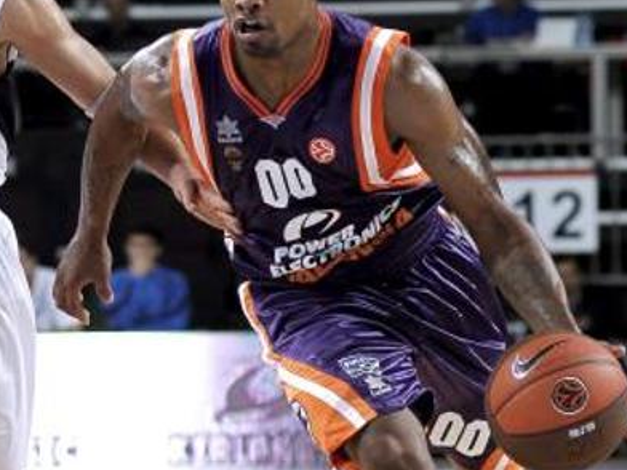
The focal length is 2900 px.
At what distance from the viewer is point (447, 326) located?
7.64m

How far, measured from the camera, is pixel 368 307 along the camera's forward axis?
294 inches

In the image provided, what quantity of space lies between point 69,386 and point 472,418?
9.55 metres

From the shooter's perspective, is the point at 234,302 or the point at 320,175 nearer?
the point at 320,175

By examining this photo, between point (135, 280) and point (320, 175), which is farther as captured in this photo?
point (135, 280)

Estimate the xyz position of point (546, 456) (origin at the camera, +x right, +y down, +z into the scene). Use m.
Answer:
(0.52, 0.50, 6.55)

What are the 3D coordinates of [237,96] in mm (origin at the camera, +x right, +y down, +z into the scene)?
(-188, -343, 7203)

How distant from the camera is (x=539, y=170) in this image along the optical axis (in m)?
19.3

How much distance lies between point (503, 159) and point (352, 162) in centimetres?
1279

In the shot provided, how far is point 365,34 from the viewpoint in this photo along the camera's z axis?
23.7ft

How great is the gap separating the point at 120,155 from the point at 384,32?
0.77m

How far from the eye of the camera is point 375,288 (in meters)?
7.51

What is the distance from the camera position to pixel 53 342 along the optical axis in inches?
675

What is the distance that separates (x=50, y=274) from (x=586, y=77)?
14.2ft

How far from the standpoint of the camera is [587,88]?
20.5 metres

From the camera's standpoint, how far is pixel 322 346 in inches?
285

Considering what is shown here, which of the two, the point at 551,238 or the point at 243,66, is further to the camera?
the point at 551,238

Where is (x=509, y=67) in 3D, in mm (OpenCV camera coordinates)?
(1366, -1166, 20333)

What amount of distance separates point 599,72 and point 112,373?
4736 mm

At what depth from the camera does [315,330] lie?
733 centimetres

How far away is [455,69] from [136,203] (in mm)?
2435
